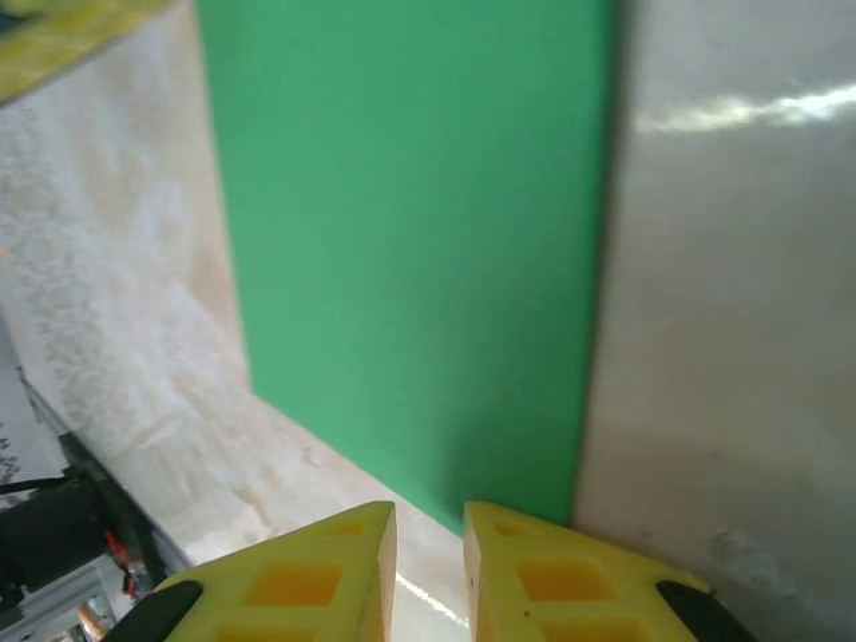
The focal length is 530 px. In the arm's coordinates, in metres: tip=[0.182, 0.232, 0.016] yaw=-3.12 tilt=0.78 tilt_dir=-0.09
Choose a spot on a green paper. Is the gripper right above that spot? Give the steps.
Green paper: at (416, 268)
Where the gripper would land: (455, 508)
Offset right in the image ≈ -0.008 m
Offset up in the image ≈ 0.045 m
Image right, in the arm's axes = (cos(yaw), sin(yaw)) = (cos(-3.12), sin(-3.12)) = (-1.000, -0.022)
Image up, in the arm's axes = (-sin(yaw), cos(yaw)) = (0.022, -1.000)
Move = offset right * image right + offset up * image up = -0.008 * (-1.000, -0.022) + 0.045 * (0.022, -1.000) = (0.009, -0.045) m
Target = tip + move = (0.182, 0.232) + (0.009, -0.045) = (0.191, 0.187) m
Length of the move = sqrt(0.009^2 + (-0.045)^2) = 0.046 m
Lined up (within 0.02 m)? 0.046 >= 0.02, so no
